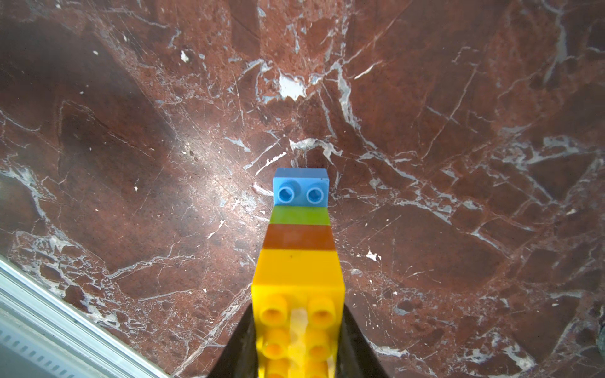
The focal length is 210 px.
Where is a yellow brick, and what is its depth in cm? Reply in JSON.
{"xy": [297, 282], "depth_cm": 7.5}
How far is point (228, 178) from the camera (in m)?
0.183
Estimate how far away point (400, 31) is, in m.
0.141
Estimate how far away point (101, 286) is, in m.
0.234
